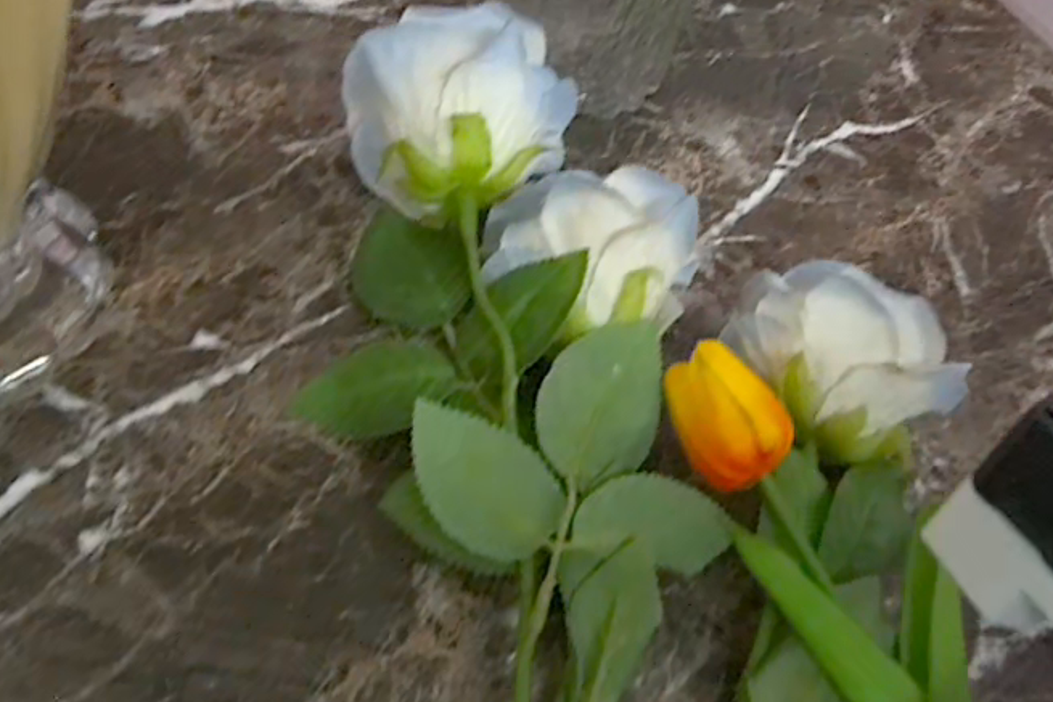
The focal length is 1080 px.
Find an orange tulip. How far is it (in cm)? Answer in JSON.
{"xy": [729, 418], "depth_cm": 33.5}
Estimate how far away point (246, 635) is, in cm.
30.3
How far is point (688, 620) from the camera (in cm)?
34.0
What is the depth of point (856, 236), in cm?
46.4
